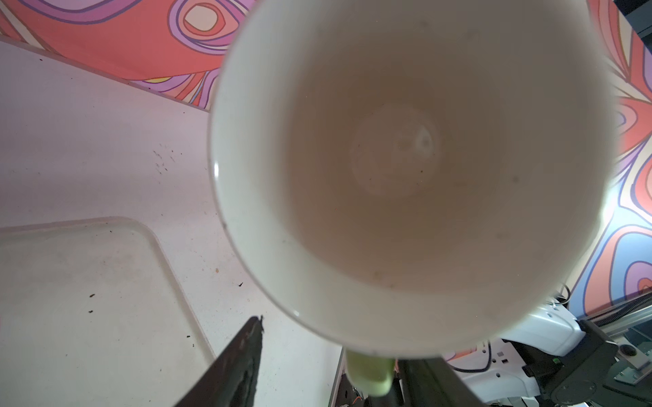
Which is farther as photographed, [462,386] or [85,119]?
[85,119]

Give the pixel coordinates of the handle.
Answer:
(370,373)

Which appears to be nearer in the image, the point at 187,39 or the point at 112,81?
the point at 112,81

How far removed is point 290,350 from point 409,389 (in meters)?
0.426

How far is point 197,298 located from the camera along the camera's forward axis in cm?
33.4

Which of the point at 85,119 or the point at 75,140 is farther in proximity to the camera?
the point at 85,119

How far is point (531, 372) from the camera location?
1.062ft

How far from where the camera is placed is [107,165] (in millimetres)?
327

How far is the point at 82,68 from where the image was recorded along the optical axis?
0.384 meters

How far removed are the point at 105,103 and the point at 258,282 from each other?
0.501 m

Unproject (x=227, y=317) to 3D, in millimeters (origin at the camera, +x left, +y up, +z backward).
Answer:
(159, -174, -360)

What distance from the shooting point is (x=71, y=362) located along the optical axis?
20.4 cm

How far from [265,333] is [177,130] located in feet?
1.424

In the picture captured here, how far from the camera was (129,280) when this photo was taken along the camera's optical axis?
27.3 cm

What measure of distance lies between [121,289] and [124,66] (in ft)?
1.383

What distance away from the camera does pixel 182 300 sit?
1.008ft

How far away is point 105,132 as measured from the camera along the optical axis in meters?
0.350

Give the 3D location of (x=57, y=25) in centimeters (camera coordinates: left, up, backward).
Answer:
(41.1, 24.7, -34.6)
